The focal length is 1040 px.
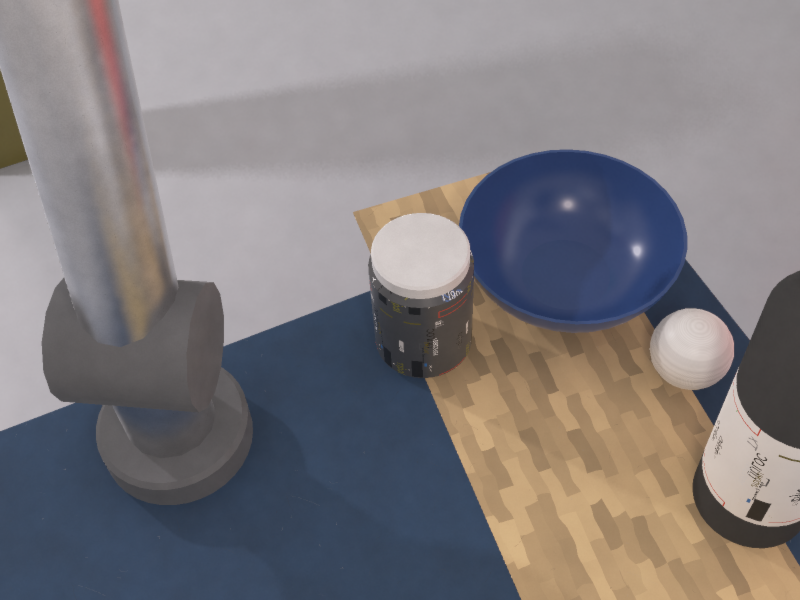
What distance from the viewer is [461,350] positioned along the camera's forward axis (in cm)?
87.2

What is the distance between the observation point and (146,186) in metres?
0.641

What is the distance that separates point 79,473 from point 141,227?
29.0 centimetres

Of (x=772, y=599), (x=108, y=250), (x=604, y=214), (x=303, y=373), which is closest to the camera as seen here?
(x=108, y=250)

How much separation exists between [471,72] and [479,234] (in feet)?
4.036

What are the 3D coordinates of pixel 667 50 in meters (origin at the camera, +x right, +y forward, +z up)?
(0.543, 2.112, 0.506)

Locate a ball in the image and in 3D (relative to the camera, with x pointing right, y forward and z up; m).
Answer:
(692, 349), at (0.231, 0.821, -0.039)

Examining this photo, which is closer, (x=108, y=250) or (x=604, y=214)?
(x=108, y=250)

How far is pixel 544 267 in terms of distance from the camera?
94.6cm

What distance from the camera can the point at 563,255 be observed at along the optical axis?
95.4 centimetres

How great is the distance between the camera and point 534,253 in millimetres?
956

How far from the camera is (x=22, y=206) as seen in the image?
192.8 centimetres

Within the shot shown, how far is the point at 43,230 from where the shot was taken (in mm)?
1891

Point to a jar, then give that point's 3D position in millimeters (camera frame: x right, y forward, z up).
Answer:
(422, 294), at (17, 789, 4)

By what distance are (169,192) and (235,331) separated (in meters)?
0.352

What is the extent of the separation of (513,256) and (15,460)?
46.4cm

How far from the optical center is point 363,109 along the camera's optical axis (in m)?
2.045

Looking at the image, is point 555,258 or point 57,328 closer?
point 57,328

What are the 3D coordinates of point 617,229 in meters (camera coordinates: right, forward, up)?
(0.199, 0.955, 0.065)
